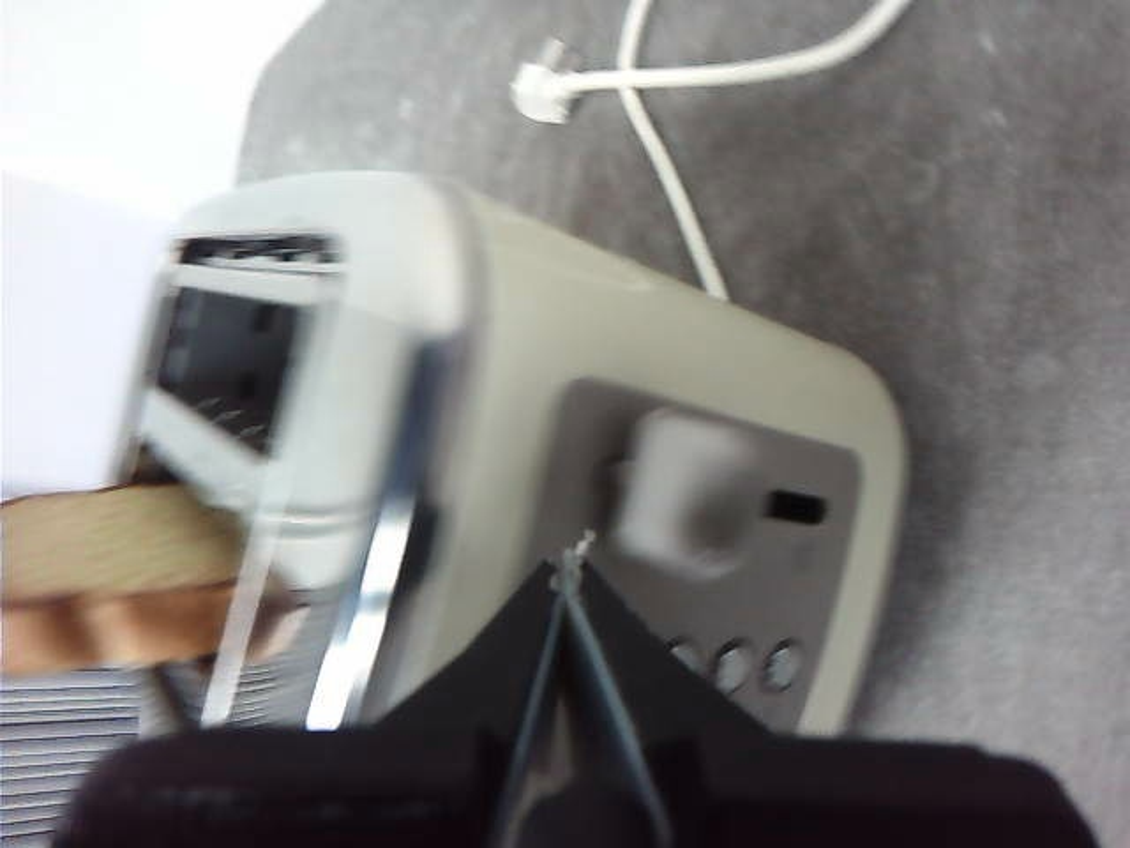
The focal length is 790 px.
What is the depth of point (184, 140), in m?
1.01
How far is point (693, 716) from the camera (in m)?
0.08
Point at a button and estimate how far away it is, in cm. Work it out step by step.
Pixel: (786, 658)
Opposite edges: (770, 689), (794, 642)
Size in the image = √((794 - 770)² + (689 - 642)²) = 53 px
Real size ≈ 1.4 cm
Depth = focal length · real size / size in the image = 790 · 1.4 / 53 = 20.9 cm
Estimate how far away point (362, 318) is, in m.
0.16
